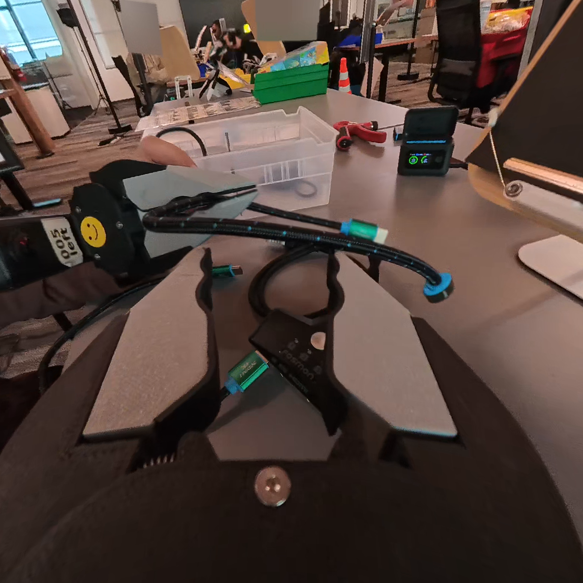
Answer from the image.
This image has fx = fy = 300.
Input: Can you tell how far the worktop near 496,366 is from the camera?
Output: 24.1 centimetres
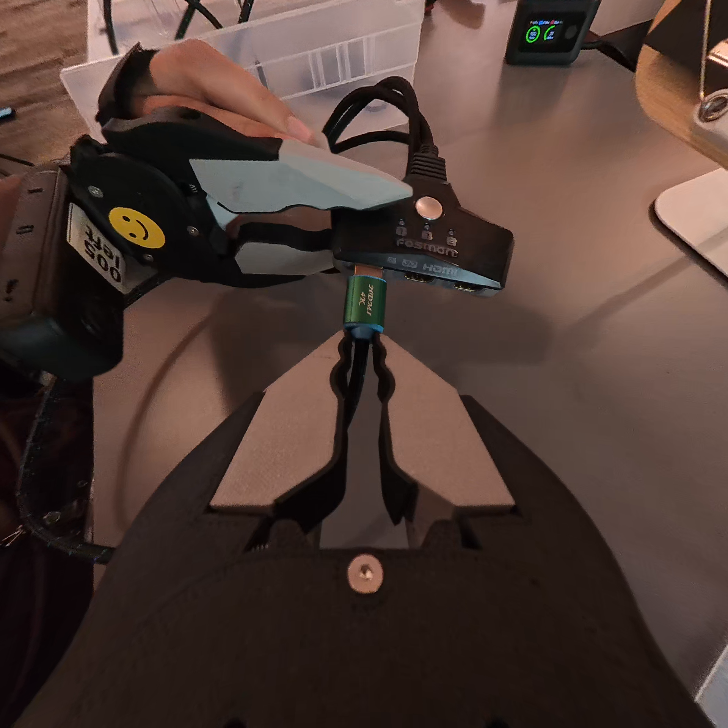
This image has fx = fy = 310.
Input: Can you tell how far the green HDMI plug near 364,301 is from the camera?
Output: 14.4 centimetres
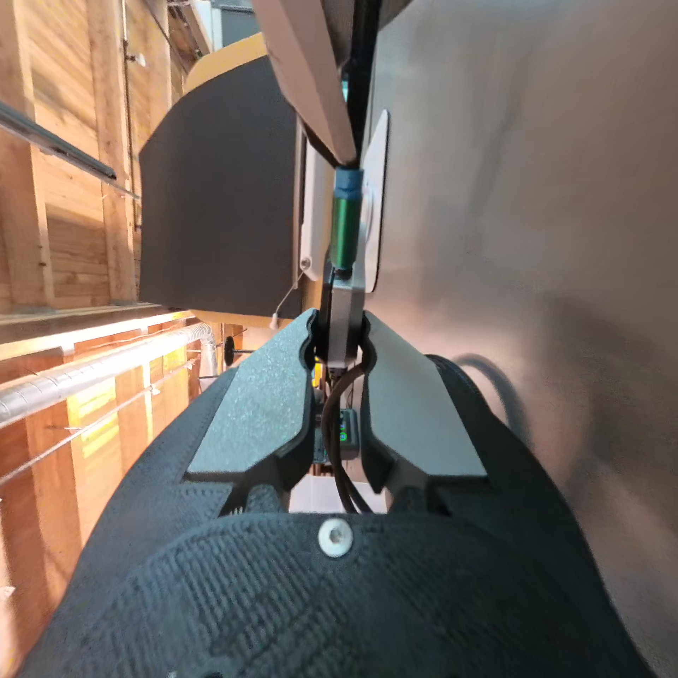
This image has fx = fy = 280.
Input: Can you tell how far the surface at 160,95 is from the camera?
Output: 442.9 centimetres
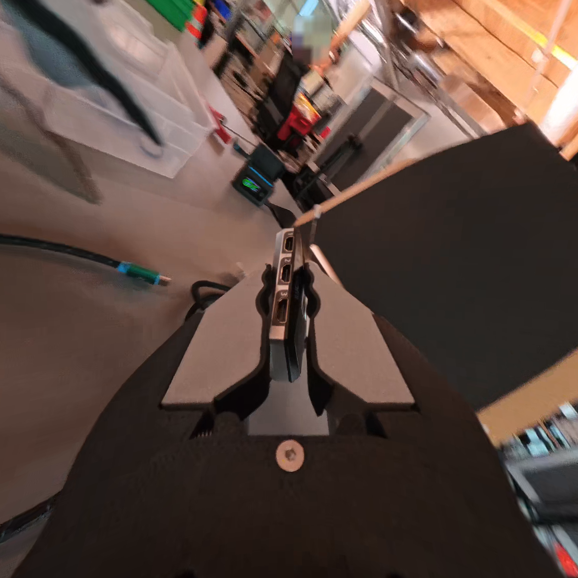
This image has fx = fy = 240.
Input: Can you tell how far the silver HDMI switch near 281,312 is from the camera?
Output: 12.3 centimetres
